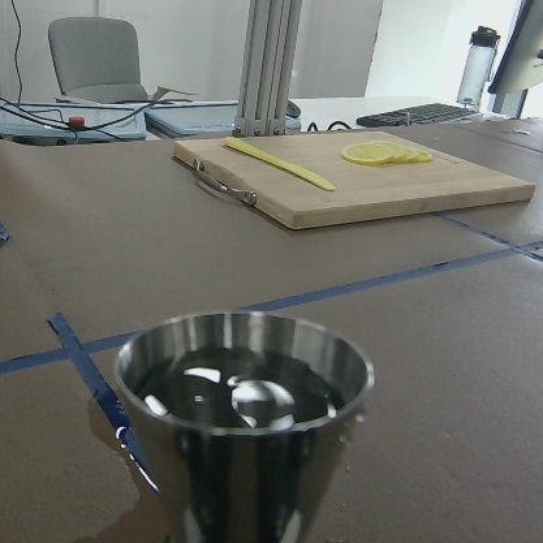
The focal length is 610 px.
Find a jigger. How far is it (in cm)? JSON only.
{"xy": [241, 400], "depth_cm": 20.4}
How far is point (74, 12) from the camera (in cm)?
253.7
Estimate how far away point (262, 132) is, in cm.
80.1
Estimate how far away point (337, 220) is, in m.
0.541
